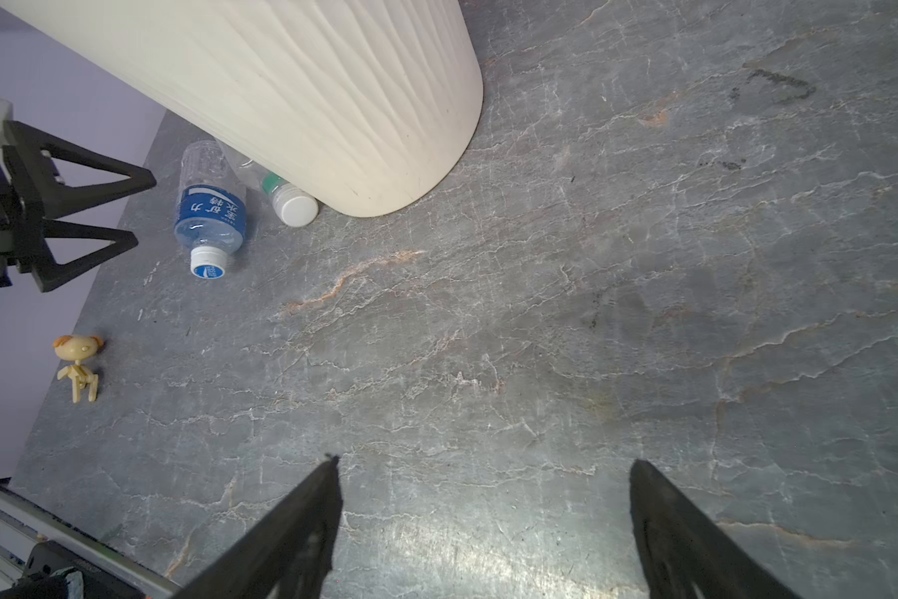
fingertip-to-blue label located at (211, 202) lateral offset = Left 29.7 cm.
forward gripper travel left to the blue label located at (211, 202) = 31.1 cm.
